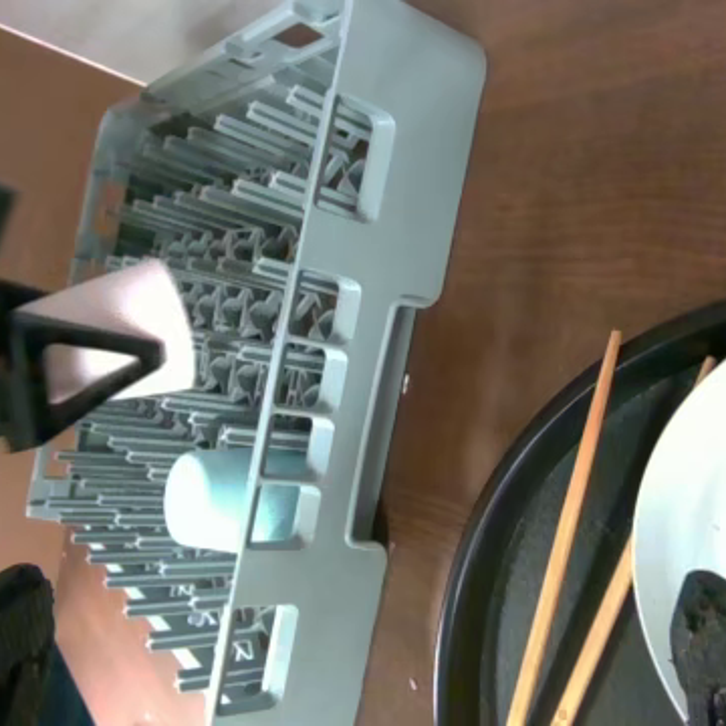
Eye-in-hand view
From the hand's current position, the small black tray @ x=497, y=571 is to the right.
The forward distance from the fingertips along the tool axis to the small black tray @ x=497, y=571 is 19.0 centimetres.
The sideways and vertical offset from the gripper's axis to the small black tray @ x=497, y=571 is 7.0 centimetres right and 16.7 centimetres down.
